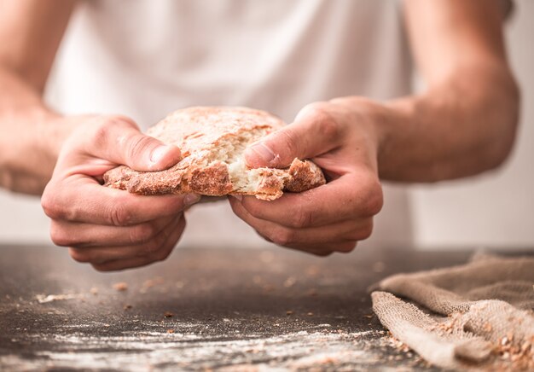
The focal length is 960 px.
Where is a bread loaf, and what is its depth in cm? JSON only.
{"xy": [217, 158], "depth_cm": 61.5}
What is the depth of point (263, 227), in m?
0.636
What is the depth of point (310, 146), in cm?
62.3
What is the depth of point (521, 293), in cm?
65.6
